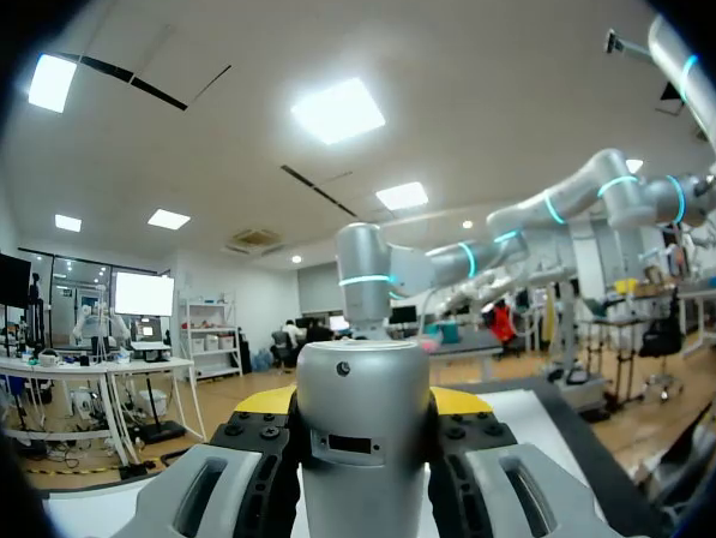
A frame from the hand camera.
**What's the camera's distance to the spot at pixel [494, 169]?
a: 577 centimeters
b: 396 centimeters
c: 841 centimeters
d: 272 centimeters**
d

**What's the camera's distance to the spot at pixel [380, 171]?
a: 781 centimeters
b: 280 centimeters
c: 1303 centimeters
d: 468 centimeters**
b

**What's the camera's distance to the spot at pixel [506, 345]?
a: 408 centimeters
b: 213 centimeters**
a

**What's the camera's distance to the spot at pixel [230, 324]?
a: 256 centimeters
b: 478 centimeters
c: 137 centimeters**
b

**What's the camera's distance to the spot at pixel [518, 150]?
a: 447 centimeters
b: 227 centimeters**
b

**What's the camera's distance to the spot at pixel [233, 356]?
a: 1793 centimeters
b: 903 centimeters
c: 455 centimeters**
c

